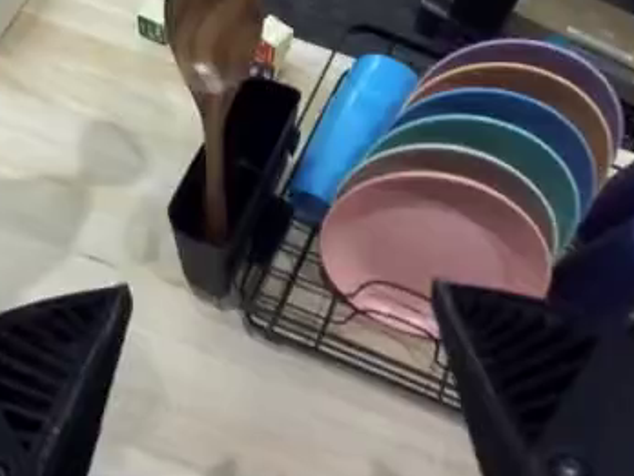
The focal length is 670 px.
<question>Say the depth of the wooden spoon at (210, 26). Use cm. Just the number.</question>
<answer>45.8</answer>
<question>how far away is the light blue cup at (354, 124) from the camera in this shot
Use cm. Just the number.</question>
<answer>57.1</answer>
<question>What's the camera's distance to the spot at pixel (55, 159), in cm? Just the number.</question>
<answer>60.0</answer>
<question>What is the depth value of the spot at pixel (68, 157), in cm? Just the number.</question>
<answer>60.4</answer>
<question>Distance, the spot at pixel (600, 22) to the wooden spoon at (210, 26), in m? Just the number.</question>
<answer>1.762</answer>
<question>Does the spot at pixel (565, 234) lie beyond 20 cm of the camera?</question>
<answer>yep</answer>
